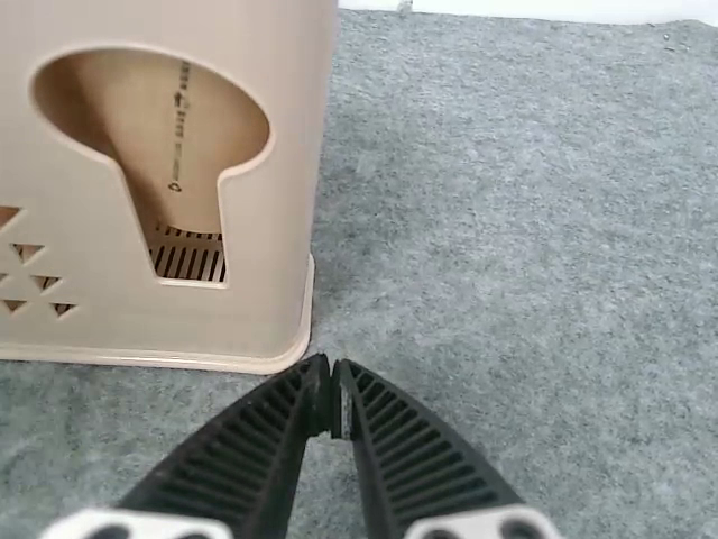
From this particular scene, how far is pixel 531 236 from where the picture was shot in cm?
23.4

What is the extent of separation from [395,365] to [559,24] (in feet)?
0.906

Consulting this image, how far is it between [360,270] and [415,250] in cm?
2.7

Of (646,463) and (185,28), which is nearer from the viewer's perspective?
(185,28)

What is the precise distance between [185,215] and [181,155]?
20 mm

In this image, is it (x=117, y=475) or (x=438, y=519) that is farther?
(x=117, y=475)

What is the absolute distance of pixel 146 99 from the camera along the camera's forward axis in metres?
0.106

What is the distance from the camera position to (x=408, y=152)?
0.257 meters

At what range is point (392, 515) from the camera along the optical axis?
81 mm

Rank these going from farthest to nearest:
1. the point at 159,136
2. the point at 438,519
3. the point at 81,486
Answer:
the point at 81,486 > the point at 159,136 > the point at 438,519

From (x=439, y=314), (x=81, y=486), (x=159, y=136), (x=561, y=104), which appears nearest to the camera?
(x=159, y=136)

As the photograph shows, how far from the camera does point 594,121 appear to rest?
28.6 cm

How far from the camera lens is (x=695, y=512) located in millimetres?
172

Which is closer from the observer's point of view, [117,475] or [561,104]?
[117,475]

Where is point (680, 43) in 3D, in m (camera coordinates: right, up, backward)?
(0.221, 0.150, -0.344)

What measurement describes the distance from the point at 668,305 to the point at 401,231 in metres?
0.118

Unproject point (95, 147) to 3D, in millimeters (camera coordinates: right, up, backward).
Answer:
(-59, 27, -117)

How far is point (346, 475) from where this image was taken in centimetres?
16.4

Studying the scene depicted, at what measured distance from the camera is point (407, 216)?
0.233 metres

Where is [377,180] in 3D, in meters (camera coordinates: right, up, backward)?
(0.011, 0.041, -0.243)

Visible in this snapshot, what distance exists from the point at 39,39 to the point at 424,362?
0.152 m

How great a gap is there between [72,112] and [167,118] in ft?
0.066

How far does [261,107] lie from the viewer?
0.345 feet
